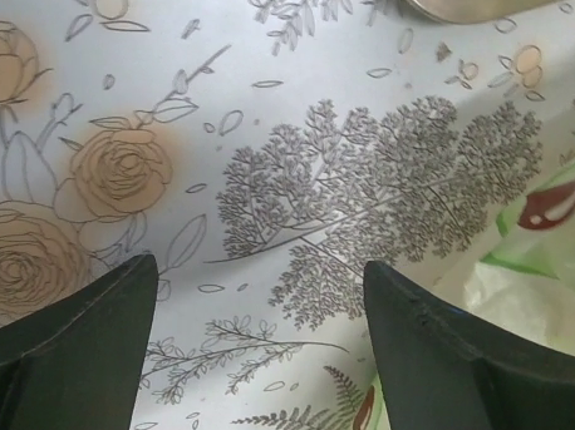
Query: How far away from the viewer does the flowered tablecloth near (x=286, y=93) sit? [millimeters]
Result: 144
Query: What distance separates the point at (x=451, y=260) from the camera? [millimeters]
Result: 205
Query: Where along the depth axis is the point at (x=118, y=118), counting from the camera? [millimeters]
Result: 128
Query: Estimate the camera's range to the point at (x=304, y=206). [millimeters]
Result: 164
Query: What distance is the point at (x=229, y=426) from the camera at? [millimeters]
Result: 198
